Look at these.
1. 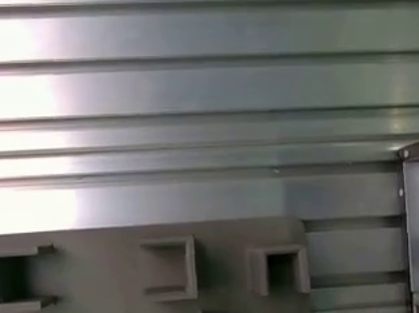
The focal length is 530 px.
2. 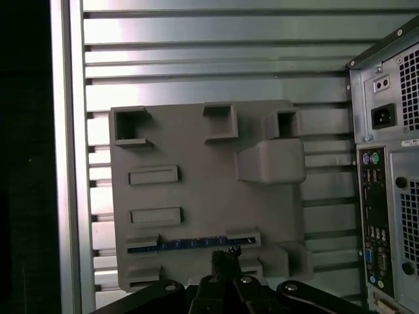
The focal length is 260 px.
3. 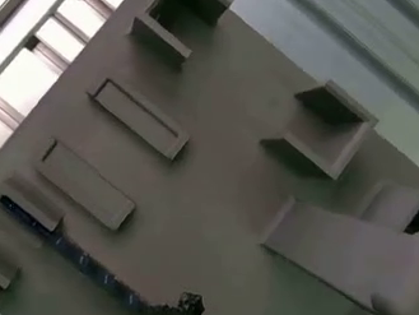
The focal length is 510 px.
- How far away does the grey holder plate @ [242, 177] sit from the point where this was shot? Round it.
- Roughly 0.29m.
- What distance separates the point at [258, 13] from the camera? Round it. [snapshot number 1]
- Roughly 0.39m.
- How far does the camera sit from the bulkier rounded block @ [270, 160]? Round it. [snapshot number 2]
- Roughly 0.16m.
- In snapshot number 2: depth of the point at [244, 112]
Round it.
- Roughly 0.30m.
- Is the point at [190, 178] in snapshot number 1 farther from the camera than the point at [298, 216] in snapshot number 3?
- Yep.
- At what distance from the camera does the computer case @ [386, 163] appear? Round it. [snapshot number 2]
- Roughly 0.26m.
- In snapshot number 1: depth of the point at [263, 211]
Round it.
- Roughly 0.37m.
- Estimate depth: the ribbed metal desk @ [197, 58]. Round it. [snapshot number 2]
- Roughly 0.31m.
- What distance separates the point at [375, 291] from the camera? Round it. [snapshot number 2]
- Roughly 0.29m.
